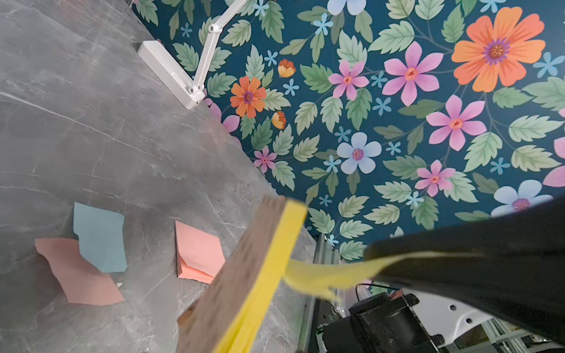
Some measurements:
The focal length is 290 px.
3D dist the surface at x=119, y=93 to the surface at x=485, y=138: 69.2 centimeters
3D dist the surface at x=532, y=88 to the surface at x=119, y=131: 72.0 centimeters
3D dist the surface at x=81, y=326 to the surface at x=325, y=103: 61.3 centimeters
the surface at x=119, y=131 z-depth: 36.2 centimeters
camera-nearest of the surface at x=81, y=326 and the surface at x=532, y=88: the surface at x=81, y=326
